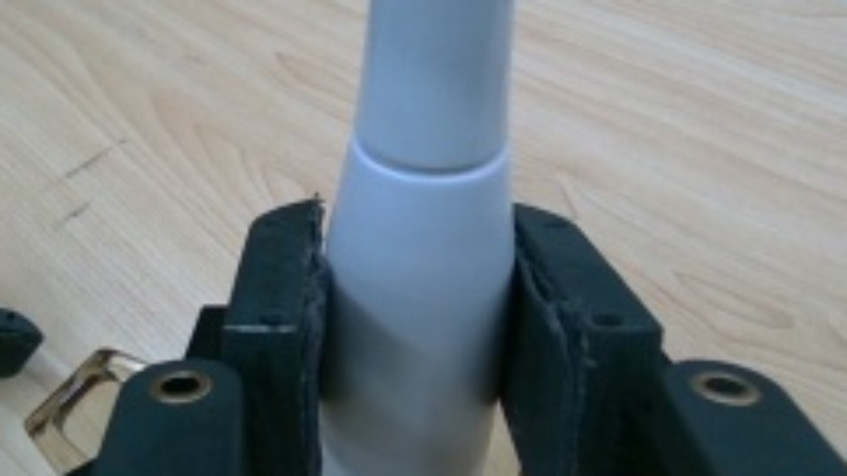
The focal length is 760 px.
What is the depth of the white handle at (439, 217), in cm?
8.4
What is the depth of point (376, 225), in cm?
8.3
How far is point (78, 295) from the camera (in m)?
0.265
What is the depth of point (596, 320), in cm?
7.4
